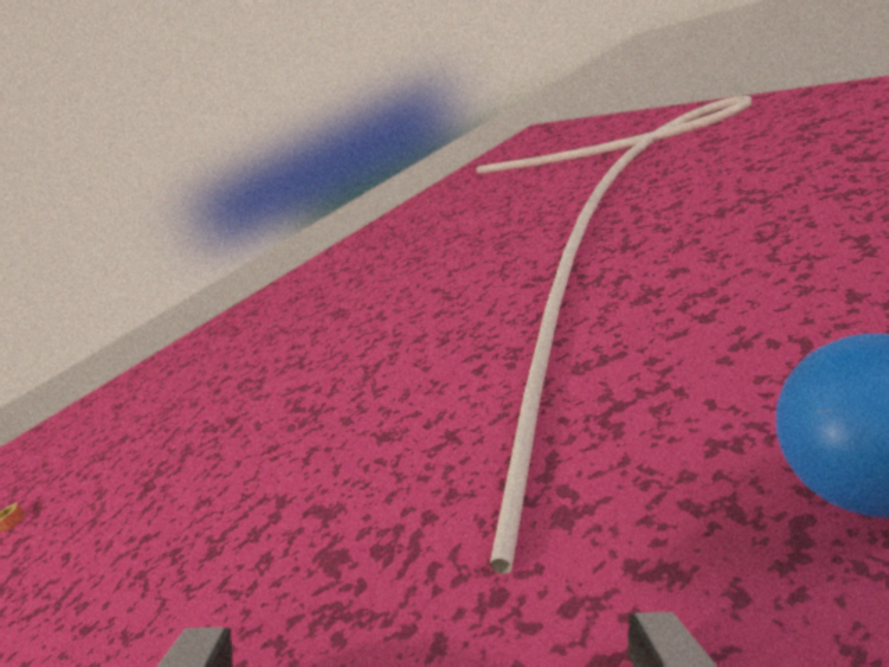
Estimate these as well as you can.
1. Am I closer to the nut @ <10, 517> or to the spot at <839, 280>?
[a] the spot at <839, 280> [b] the nut @ <10, 517>
a
2. Does the ray from the fingers go within 2 in of the spot at <529, 493>?
[a] Yes [b] No
a
3. gripper to the ball @ <841, 423>: go left or go right?
[a] right [b] left
a
4. What's the left-right separation from the fingertips to the spot at <414, 496>?
left: 0.2 in
5. Give the along-axis distance from the fingertip plane to the spot at <414, 496>.
[a] 7.8 in [b] 11.5 in [c] 5.3 in [d] 3.5 in
d
6. State the up/down offset of the ball @ <841, 423> from the gripper's pointing line in the end effector's frame.
[a] up: 1.9 in [b] down: 1.9 in
a
